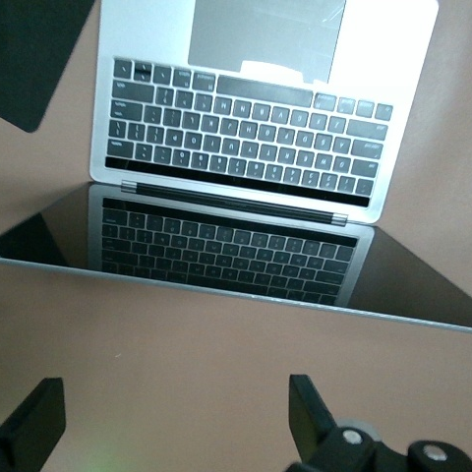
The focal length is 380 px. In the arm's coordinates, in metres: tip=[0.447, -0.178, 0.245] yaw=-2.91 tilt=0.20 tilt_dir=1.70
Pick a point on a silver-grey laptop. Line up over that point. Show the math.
Silver-grey laptop: at (270, 103)
Where the gripper would land: (197, 231)
Offset right in the picture ~ 0.074 m
Offset up in the picture ~ 0.127 m
Picture right, in the arm's axes = (cos(yaw), sin(yaw)) = (cos(-2.91), sin(-2.91)) = (-0.973, -0.230)
Picture up, in the arm's axes = (-sin(yaw), cos(yaw)) = (0.230, -0.973)
Move = offset right * picture right + offset up * picture up = 0.074 * (-0.973, -0.230) + 0.127 * (0.230, -0.973) = (-0.043, -0.141) m
Goal = tip + move = (0.447, -0.178) + (-0.043, -0.141) = (0.404, -0.319) m
Length of the move = sqrt((-0.043)**2 + (-0.141)**2) = 0.147 m
Already lined up (within 0.02 m)? 0.147 >= 0.02, so no
